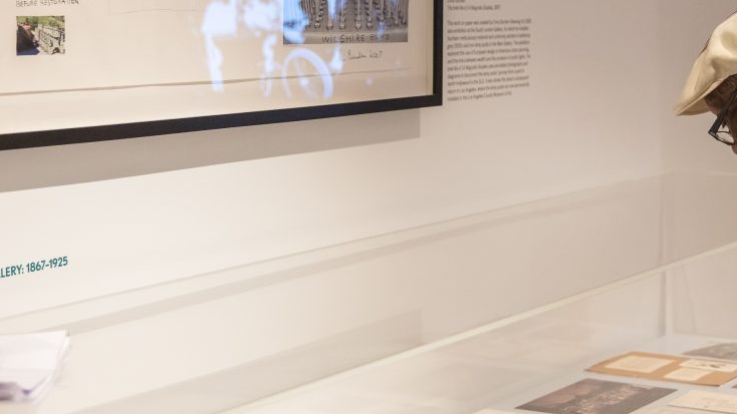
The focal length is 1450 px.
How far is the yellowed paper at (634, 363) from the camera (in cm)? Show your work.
Opposite edges: (588, 370), (681, 358)
True span ≈ 22.9 cm
Span in pixels = sqrt((681 - 588)^2 + (370 - 358)^2) = 94 px
Depth = focal length * true span / span in pixels = 1450 * 22.9 / 94 = 353.2 cm
